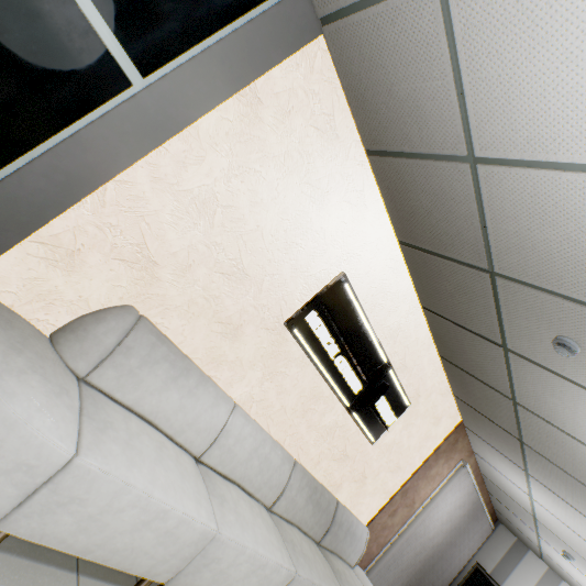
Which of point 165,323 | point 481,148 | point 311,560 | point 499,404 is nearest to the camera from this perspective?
point 481,148

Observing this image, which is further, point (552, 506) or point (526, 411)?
point (552, 506)

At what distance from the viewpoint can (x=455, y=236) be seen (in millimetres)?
2808

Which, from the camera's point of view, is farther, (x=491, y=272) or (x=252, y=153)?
(x=491, y=272)

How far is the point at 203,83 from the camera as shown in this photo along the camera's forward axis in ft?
6.92

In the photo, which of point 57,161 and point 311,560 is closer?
point 57,161

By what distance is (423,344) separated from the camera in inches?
178

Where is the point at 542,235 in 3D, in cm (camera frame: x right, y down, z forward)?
(152, -36, 218)

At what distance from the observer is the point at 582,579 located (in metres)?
6.76

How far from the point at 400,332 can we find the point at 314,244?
1778 mm

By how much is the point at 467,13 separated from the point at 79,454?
9.16 ft

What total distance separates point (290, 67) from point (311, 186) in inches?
33.5

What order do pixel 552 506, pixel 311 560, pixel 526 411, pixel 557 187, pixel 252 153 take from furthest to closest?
pixel 552 506, pixel 526 411, pixel 311 560, pixel 252 153, pixel 557 187

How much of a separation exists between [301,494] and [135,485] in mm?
2459

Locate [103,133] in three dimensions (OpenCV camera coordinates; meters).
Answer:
(-1.09, -0.92, 1.95)

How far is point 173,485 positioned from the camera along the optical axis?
2.22 metres

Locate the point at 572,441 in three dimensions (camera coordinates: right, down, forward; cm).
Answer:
(274, 144, 362)

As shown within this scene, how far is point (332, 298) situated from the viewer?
334 cm

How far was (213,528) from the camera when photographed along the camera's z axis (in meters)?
2.39

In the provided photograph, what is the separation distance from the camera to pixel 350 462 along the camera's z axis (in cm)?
464

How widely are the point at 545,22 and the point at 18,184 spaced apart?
2627 millimetres

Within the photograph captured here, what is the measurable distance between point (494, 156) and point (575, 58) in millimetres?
632

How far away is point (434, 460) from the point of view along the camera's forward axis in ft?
19.3
